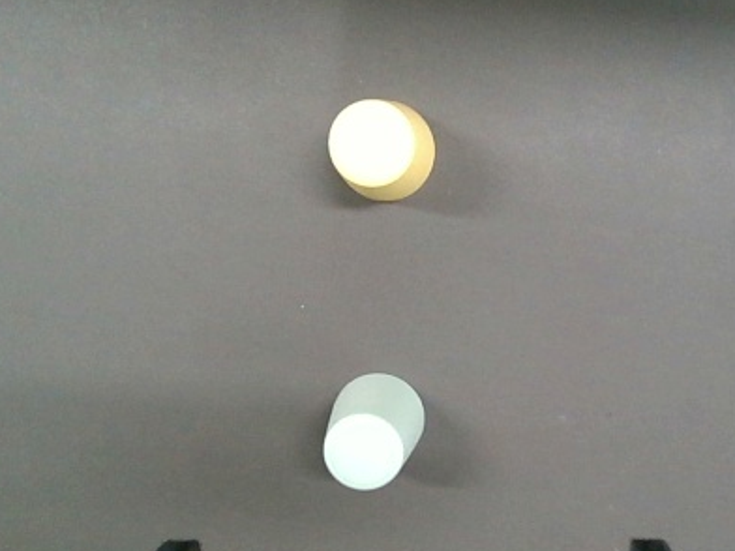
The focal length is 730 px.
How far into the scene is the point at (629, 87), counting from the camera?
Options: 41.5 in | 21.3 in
21.3 in
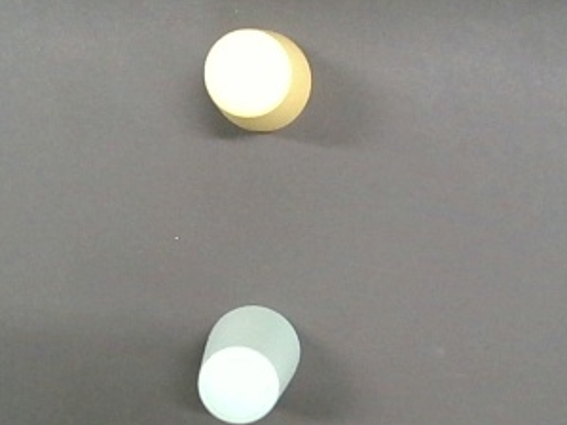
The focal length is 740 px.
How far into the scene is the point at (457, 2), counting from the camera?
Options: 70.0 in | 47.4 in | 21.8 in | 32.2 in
21.8 in
